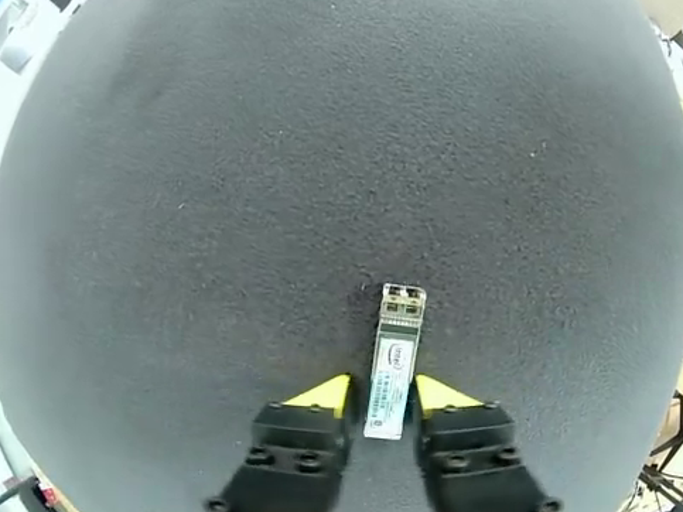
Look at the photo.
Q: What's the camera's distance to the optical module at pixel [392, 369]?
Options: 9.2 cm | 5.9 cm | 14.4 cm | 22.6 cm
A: 9.2 cm
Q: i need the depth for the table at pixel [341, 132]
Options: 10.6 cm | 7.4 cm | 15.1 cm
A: 10.6 cm
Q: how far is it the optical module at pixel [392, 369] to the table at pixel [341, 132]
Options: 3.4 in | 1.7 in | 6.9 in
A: 3.4 in
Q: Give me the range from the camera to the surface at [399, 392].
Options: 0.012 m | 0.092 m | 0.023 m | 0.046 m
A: 0.092 m
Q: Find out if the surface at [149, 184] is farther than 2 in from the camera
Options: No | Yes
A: Yes
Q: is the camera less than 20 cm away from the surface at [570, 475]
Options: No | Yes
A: Yes
